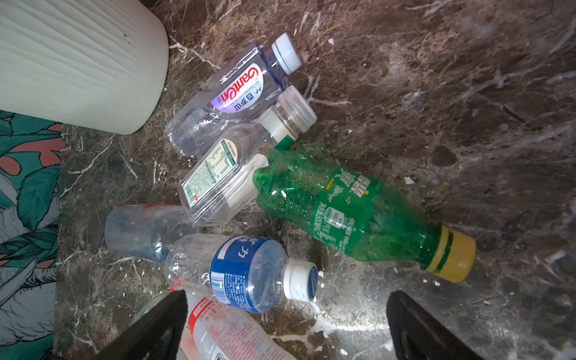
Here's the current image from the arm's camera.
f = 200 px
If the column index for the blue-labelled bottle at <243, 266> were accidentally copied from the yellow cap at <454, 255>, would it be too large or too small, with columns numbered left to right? too large
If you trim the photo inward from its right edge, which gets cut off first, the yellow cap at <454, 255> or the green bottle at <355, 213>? the yellow cap
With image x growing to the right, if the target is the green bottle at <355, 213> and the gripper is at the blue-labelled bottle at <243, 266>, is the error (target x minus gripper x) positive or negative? positive
